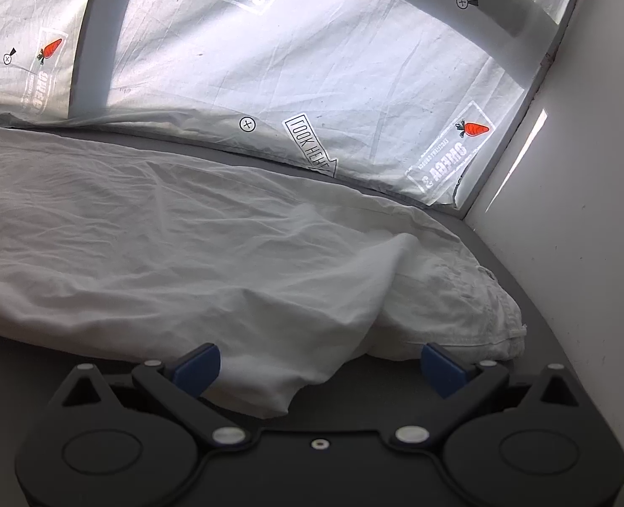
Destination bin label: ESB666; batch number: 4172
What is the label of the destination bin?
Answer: The destination bin label is ESB666.
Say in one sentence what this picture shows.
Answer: The picture shows a rumpled white cloth on a grey surface, with a black robotic gripper in front of it and a backlit printed sheet behind it.
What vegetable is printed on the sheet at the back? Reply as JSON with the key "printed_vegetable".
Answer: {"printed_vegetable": "carrot"}
Find the depth of the surface at (x=497, y=85). Report lengths in metres.
Answer: Approximately 0.478 meters
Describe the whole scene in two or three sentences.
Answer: A crumpled white cloth lies on a dark grey surface in front of a black gripper with two blue-tipped fingers. Behind it, light shines through a white printed sheet. A plain pale wall or panel runs along the right side.
How far off is the point at pixel (x=380, y=376) from whoever took this picture? Report lengths in metres.
Answer: Approximately 0.254 meters
